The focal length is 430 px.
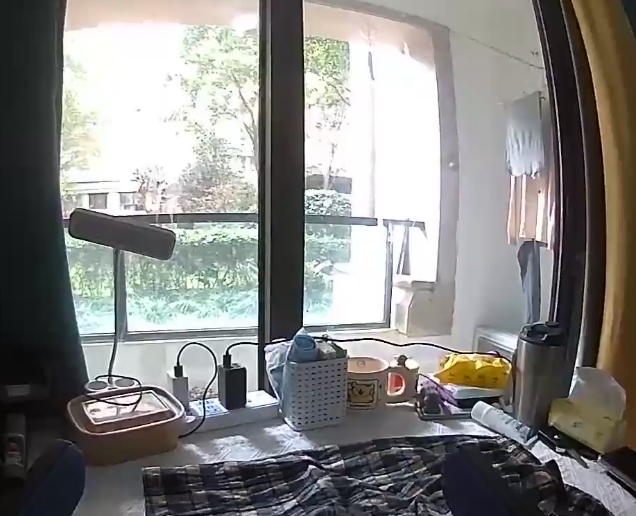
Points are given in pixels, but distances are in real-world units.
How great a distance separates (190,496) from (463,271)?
2309 mm

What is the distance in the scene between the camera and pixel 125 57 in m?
1.337

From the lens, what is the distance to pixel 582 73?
0.837 m

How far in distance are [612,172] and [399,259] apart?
70.48 inches

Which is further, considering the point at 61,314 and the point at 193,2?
the point at 193,2

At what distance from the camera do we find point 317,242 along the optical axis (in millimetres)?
2396

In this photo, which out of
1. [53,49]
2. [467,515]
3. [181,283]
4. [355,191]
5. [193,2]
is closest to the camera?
[467,515]

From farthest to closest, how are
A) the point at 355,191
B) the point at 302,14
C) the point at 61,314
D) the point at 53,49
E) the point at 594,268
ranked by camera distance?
the point at 355,191 → the point at 594,268 → the point at 302,14 → the point at 61,314 → the point at 53,49

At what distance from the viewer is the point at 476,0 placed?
2162mm

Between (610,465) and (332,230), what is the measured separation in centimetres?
205.8

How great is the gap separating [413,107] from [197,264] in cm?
155.9

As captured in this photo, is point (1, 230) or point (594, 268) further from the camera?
point (594, 268)

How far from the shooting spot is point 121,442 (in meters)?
0.478

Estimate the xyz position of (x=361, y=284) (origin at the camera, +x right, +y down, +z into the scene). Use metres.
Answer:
(0.252, 0.151, 2.496)

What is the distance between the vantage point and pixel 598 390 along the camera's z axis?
1.779ft

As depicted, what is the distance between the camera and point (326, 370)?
0.642 m

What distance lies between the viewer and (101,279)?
6.306 ft

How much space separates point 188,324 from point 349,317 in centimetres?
93.2

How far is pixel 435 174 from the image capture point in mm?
2489

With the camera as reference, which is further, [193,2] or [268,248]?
[193,2]

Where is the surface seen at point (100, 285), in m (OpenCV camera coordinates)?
(-1.085, 0.111, 1.946)

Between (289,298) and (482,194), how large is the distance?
6.091 feet

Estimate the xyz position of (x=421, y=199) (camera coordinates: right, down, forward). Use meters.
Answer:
(0.623, -0.359, 2.509)
